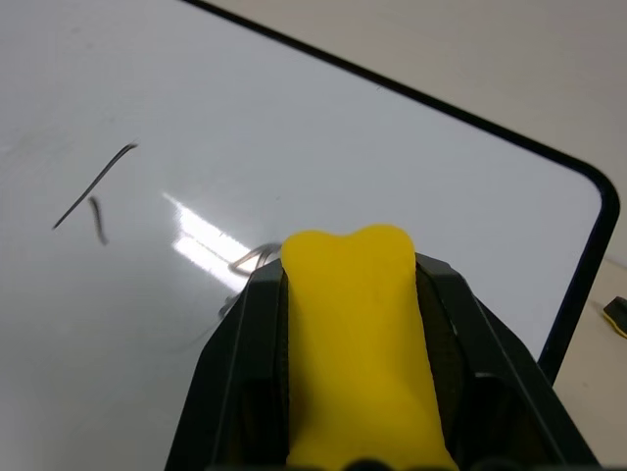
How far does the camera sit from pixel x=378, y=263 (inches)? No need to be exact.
4 in
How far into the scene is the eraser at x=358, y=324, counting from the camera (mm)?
86 mm
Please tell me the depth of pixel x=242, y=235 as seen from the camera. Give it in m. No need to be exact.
0.12 m
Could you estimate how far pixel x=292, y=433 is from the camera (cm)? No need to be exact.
8 cm
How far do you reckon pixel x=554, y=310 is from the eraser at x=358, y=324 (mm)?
60 mm
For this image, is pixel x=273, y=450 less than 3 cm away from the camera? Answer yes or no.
No
